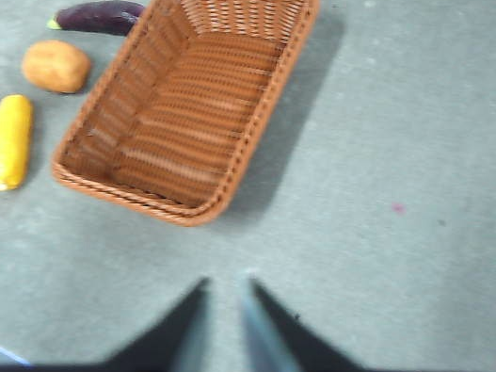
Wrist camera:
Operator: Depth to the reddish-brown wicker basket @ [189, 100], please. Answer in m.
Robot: 0.477 m
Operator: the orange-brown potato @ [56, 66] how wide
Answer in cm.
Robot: 7.9 cm
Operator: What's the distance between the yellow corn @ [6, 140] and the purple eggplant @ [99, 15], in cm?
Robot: 20.3 cm
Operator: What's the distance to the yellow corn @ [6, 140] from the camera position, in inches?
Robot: 18.8 in
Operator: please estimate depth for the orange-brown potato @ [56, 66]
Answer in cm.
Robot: 50.2 cm
